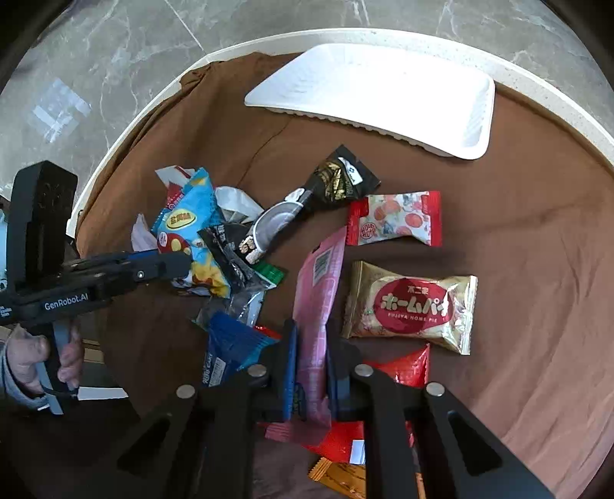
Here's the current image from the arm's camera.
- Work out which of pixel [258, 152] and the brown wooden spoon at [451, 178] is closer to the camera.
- I can't spot any brown wooden spoon.
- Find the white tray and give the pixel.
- [384, 95]
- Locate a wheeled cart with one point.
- I'd need a view that shows the wheeled cart, and this one doesn't.
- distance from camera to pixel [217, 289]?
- 6.0 inches.
